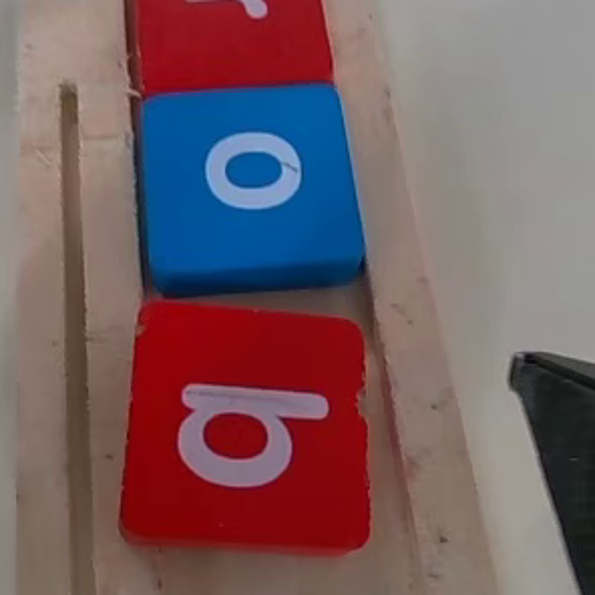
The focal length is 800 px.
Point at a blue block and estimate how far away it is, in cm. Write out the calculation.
Pixel: (264, 147)
Edges: (141, 197), (351, 182)
Span in the image = √((351 − 141)² + (197 − 182)²) = 211 px
Actual span ≈ 3.4 cm
Distance from the camera = focal length × actual span / span in the image = 800 × 3.4 / 211 = 12.9 cm
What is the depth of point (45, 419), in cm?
11.9
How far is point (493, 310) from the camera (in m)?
0.128
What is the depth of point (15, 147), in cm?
14.4
